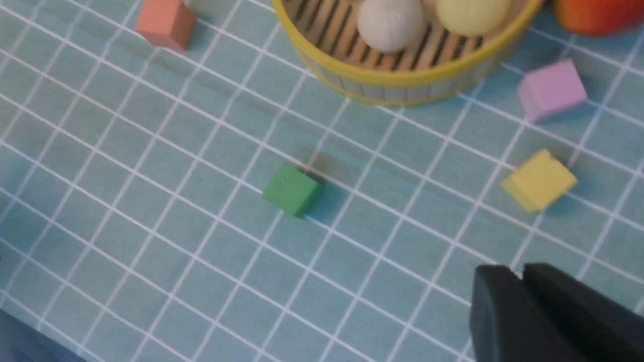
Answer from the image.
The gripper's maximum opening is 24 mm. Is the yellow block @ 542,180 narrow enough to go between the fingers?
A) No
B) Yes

A

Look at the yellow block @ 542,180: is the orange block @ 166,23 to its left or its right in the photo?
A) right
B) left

B

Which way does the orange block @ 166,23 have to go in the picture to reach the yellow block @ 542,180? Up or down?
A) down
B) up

A

